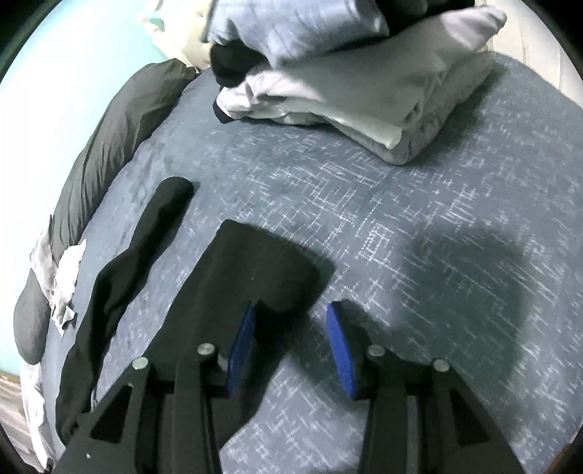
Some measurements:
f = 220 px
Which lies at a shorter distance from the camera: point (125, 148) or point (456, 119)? point (456, 119)
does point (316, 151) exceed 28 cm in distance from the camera no
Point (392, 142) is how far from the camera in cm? 12.1 cm
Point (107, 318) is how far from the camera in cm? 25.8 cm
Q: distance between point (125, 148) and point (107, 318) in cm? 69.7 cm
